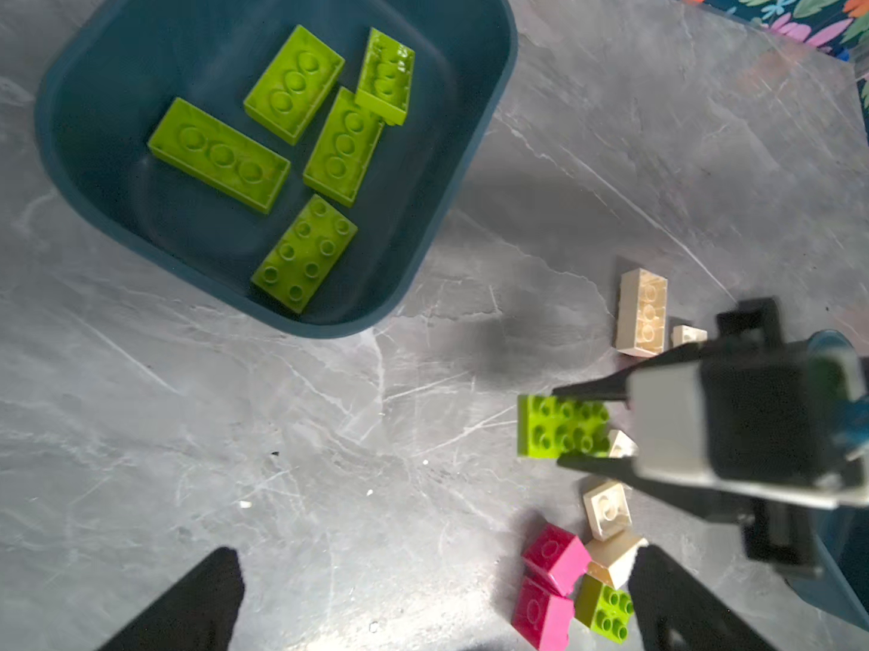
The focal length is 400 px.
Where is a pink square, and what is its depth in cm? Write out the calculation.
Location: (544, 612)
Opposite edges: (516, 609), (569, 623)
Apparent size = √((569 - 516)² + (623 - 609)²) = 55 px
Actual size ≈ 3.5 cm
Depth = focal length · actual size / apparent size = 400 · 3.5 / 55 = 25.5 cm
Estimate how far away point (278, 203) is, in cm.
24.3
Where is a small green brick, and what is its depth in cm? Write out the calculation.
Location: (195, 142)
Opposite edges: (205, 182), (235, 130)
Apparent size = √((235 - 205)² + (182 - 130)²) = 60 px
Actual size ≈ 3.4 cm
Depth = focal length · actual size / apparent size = 400 · 3.4 / 60 = 22.7 cm
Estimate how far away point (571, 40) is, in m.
0.361
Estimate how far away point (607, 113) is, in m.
0.367
